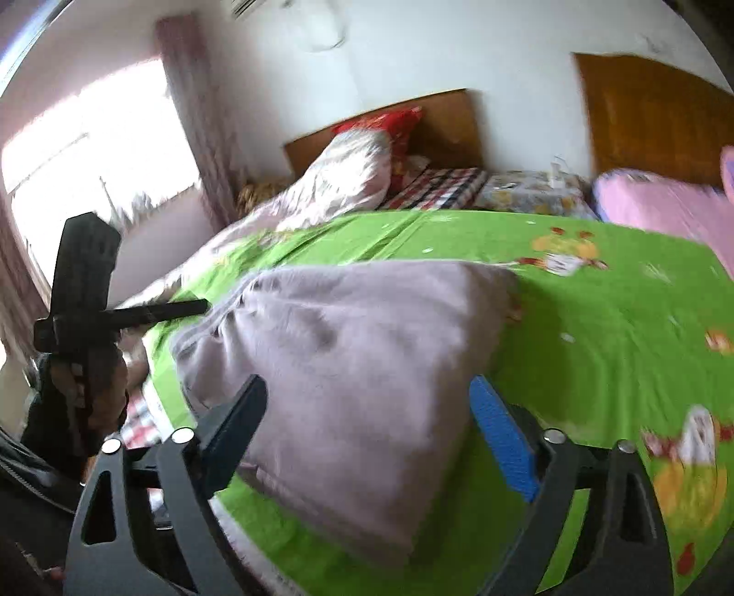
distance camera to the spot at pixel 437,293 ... 210 mm
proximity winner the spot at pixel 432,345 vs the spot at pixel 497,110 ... the spot at pixel 432,345
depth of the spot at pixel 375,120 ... 1317 mm
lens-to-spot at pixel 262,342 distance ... 220 mm
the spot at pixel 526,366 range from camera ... 194 mm
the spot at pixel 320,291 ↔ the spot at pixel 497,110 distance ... 1452 mm
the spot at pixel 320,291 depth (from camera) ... 261 mm
